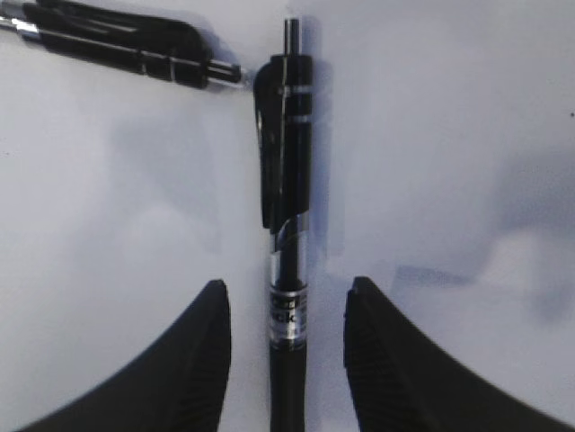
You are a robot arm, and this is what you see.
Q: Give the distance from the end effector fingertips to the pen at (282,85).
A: Looks like 0.056 m.
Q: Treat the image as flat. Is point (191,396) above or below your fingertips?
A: Point (191,396) appears below the fingertips in the image.
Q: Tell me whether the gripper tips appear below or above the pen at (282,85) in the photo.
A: In the photo, the gripper tips are below the pen at (282,85).
